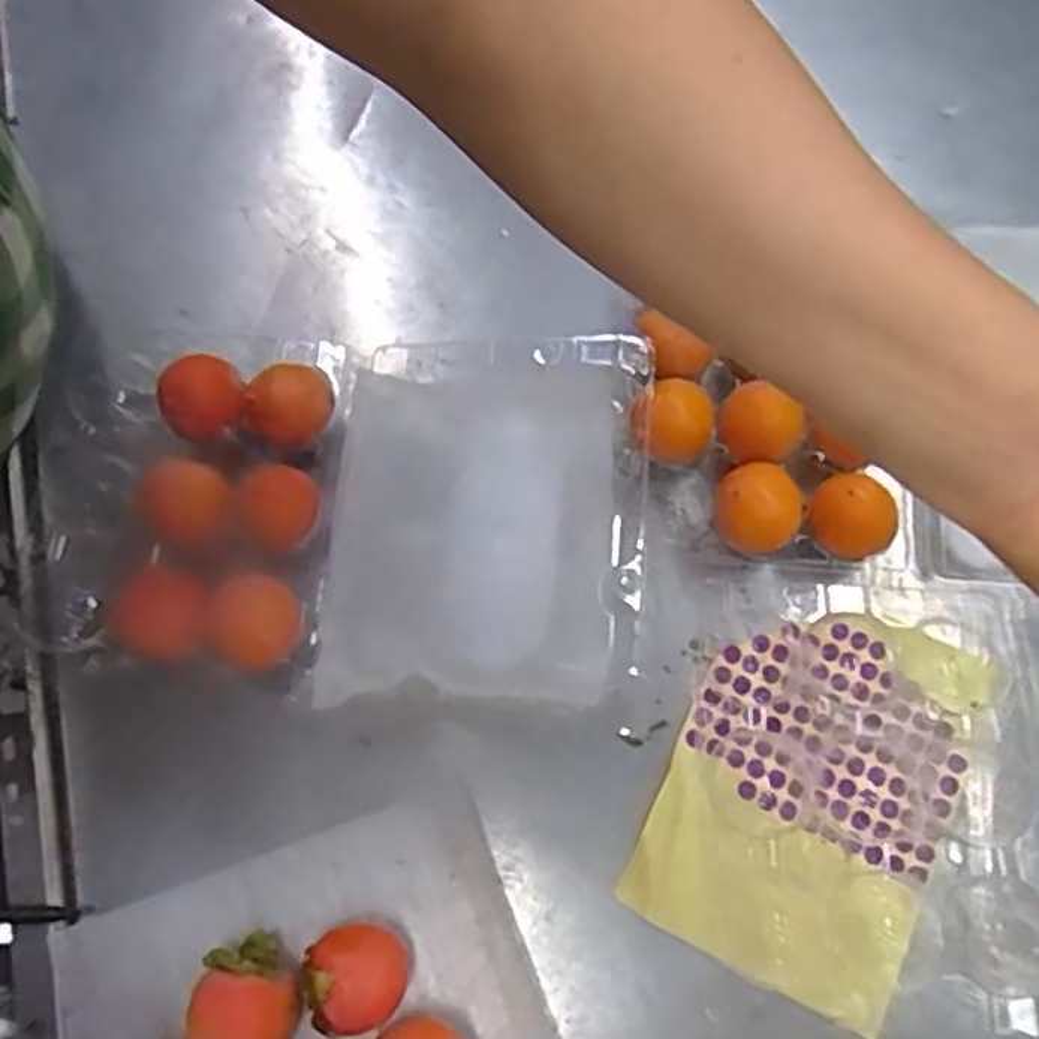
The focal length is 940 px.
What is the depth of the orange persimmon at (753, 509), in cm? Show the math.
Edge pixels: (759, 461), (759, 556)
Physical span ~ 4.8 cm
Apparent span = 556 - 461 = 95 px
Distance from the camera = focal length * physical span / apparent span = 940 * 4.8 / 95 = 47.5 cm
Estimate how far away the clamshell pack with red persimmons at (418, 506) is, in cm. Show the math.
Edge pixels: (39, 530), (644, 530)
Physical span ~ 31.8 cm
Apparent span = 644 - 39 = 605 px
Distance from the camera = focal length * physical span / apparent span = 940 * 31.8 / 605 = 49.4 cm
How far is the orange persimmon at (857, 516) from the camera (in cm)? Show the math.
Edge pixels: (806, 516), (898, 516)
Physical span ~ 4.6 cm
Apparent span = 898 - 806 = 92 px
Distance from the camera = focal length * physical span / apparent span = 940 * 4.6 / 92 = 47.0 cm
